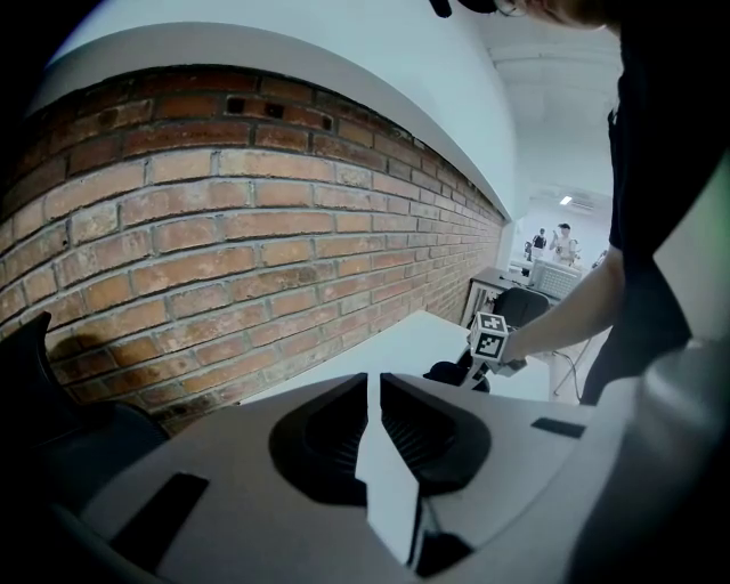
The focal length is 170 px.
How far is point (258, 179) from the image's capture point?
25.5 centimetres

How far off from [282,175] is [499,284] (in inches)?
64.70

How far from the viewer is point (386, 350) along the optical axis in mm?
564

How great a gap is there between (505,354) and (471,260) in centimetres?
120.6

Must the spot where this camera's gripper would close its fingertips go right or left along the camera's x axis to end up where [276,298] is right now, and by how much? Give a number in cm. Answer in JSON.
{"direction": "left", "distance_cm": 20.7}

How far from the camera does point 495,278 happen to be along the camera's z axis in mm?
1405

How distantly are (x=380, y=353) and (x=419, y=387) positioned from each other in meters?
0.493

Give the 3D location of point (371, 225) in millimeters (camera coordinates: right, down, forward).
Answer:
(11, -192, 475)

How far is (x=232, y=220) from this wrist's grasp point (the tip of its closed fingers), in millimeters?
339

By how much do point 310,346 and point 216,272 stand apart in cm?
29.6

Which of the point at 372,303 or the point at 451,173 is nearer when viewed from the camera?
the point at 372,303

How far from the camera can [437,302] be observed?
999 millimetres

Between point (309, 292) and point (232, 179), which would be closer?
point (232, 179)

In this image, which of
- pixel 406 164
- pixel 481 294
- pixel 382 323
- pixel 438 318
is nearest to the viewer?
pixel 406 164

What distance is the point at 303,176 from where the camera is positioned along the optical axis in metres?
0.309

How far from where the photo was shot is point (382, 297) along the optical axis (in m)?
0.606

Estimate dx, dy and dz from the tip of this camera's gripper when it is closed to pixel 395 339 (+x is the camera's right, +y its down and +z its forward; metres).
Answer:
(0.095, 0.122, 0.512)

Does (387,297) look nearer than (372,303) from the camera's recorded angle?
No

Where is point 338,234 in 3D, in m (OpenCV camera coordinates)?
(-0.073, -0.144, 0.411)

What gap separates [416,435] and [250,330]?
0.379 m

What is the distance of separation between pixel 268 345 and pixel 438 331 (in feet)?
2.007

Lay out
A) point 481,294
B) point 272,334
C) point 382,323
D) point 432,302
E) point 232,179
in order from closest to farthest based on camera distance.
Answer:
point 232,179
point 272,334
point 382,323
point 432,302
point 481,294

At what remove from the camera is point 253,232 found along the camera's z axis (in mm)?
282

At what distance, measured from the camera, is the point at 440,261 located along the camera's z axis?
0.868 m

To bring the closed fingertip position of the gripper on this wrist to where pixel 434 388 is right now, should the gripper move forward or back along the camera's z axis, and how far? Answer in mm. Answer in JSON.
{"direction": "back", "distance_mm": 31}

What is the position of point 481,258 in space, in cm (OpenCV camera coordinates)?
(117.7, -34.9, 157.0)

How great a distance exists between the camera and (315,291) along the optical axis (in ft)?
1.364
